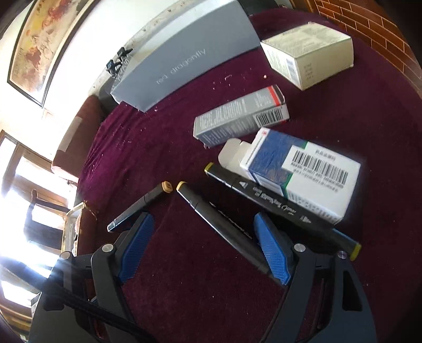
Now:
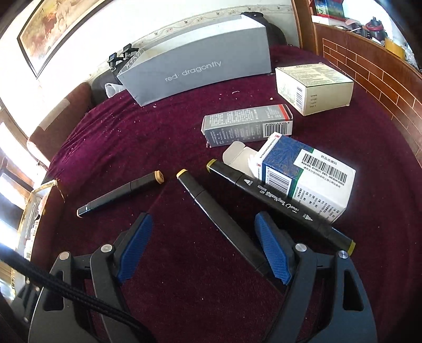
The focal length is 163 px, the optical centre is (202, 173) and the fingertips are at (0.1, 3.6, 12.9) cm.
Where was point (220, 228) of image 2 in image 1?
[219, 232]
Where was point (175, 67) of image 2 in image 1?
[162, 68]
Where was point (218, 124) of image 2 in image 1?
[207, 126]
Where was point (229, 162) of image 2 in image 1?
[226, 163]
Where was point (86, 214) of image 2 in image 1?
[115, 229]
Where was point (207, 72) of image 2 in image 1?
[196, 62]
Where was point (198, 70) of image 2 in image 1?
[185, 64]
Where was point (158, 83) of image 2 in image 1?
[151, 88]
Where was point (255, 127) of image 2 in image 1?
[245, 120]
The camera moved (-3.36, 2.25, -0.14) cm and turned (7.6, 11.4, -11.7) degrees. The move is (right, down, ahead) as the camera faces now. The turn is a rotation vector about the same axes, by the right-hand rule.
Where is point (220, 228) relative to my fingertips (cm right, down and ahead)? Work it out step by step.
In image 1: (219, 232)
Lens distortion: small
Corrected for the turn = (219, 232) rotated by (-7.6, -11.4, 11.7) degrees = (171, 257)
Parallax in x = 171 - 220 = -49 px
Pixels from centre = 171 - 202 = -31 px
Depth = (focal length * move right - pixels from centre * move ahead) / parallax = (163 * (-3.36) - (-31) * (-0.14)) / (-49) = (-547.68 - 4.34) / (-49) = -552.02 / (-49) = 11.3 cm
Right of the camera ≈ 1.2 cm
Down from the camera ≈ 4.0 cm
Offset = (right, down, depth) - fingertips = (1.2, 4.0, 11.3) - (0.1, 3.6, 12.9) = (1.1, 0.4, -1.6) cm
Between the fingers? yes
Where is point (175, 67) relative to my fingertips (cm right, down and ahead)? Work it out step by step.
In image 1: (162, 68)
Lens distortion: too large to triangulate
Depth ≈ 24.0 cm
Right of the camera ≈ -4.8 cm
Down from the camera ≈ -18.6 cm
Offset = (right, down, depth) - fingertips = (-4.8, -18.6, 24.0) - (0.1, 3.6, 12.9) = (-4.9, -22.2, 11.1) cm
Between the fingers? no
